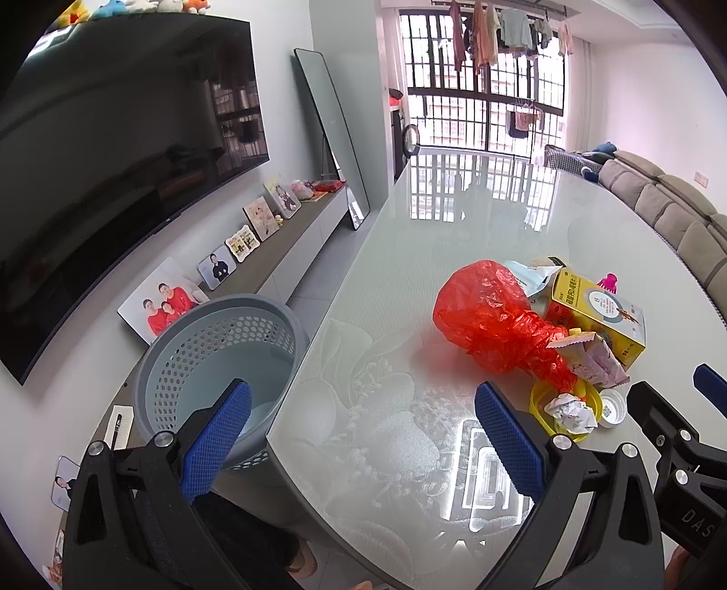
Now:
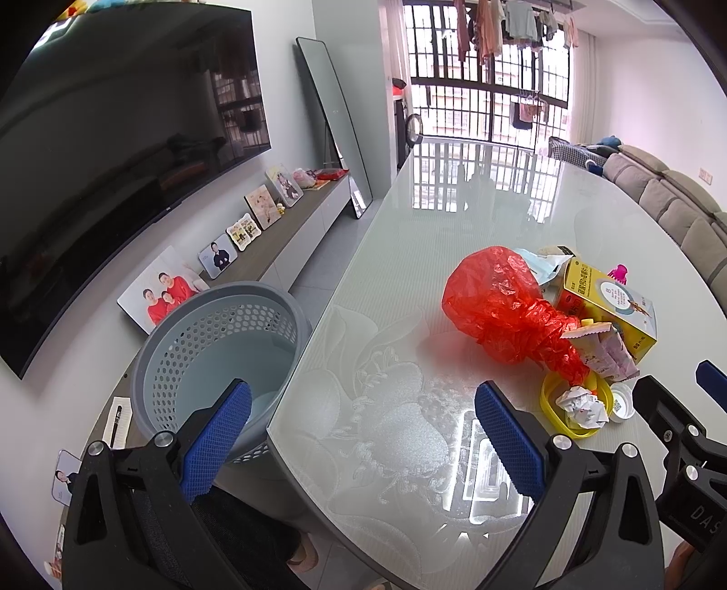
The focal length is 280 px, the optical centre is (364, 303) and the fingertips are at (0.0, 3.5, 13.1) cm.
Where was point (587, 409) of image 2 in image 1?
[575, 416]
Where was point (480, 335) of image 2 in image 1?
[470, 346]
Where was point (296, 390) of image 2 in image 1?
[294, 398]
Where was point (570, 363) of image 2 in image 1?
[558, 371]
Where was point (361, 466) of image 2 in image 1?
[356, 471]
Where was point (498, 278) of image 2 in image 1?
[486, 291]
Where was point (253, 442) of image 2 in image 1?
[252, 449]
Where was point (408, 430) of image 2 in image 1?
[401, 437]
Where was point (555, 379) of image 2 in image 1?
[544, 387]
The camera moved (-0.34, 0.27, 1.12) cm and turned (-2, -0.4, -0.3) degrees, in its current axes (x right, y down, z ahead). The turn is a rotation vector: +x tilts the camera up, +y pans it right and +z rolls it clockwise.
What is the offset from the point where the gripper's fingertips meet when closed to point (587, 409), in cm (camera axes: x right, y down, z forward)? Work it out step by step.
Match in image 1: (575, 416)
Lens distortion: too large to triangulate
Depth: about 15.1 cm
Right of the camera: about 17.2 cm
Down from the camera: about 8.1 cm
Offset = (right, down, depth) - fingertips = (17.2, 8.1, 15.1) - (0.0, 3.5, 13.1) = (17.2, 4.6, 2.0) cm
Would closing now pinch that exact spot? no
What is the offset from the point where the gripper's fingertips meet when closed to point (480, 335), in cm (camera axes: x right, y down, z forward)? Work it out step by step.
Match in image 1: (470, 346)
Lens distortion: small
Without the rotation = (470, 346) rotated by (2, 0.4, 0.3) degrees = (472, 337)
Parallax in x = 472 - 480 = -8 px, too small to triangulate
Depth: about 20.8 cm
Right of the camera: about 9.3 cm
Down from the camera: about 2.5 cm
Offset = (right, down, depth) - fingertips = (9.3, 2.5, 20.8) - (0.0, 3.5, 13.1) = (9.3, -1.0, 7.7) cm
Would closing now pinch that exact spot? no
